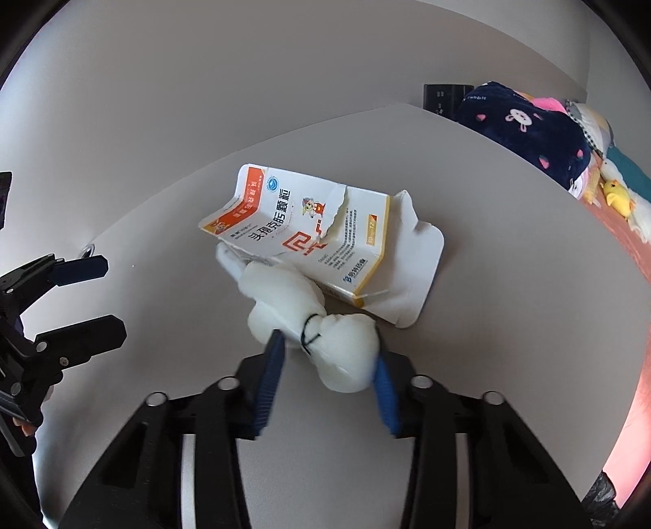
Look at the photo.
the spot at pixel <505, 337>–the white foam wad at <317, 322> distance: 11 cm.
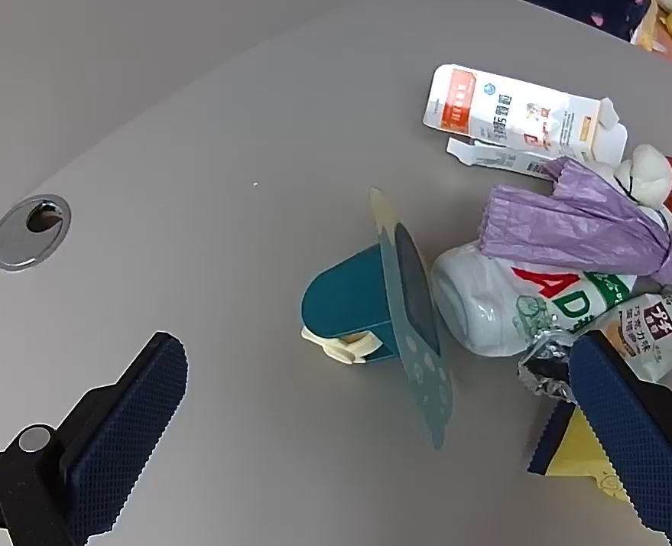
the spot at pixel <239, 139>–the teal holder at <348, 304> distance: 18 cm.
